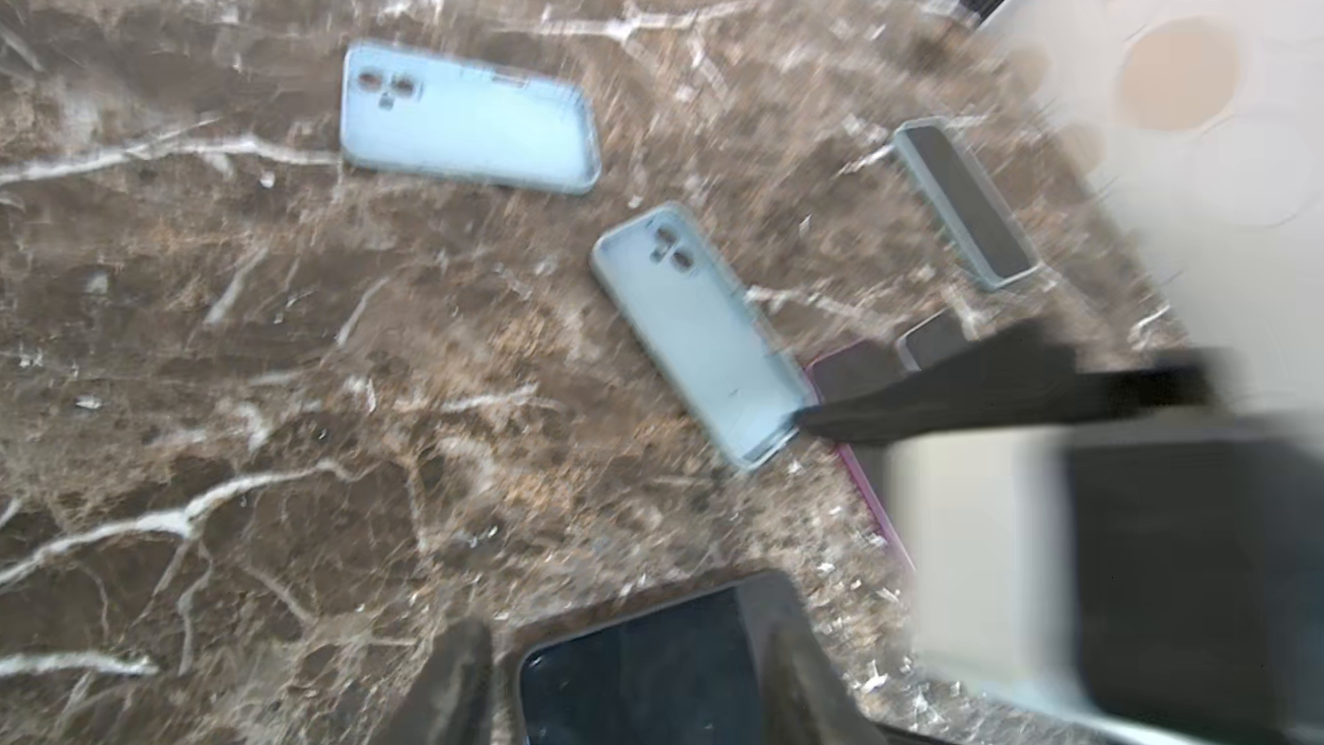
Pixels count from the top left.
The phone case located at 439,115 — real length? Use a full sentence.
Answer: The maximum extent of the phone case located at 439,115 is roughly 15.1 cm.
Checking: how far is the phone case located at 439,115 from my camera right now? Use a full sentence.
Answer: The phone case located at 439,115 lies at roughly 39.1 cm from the camera.
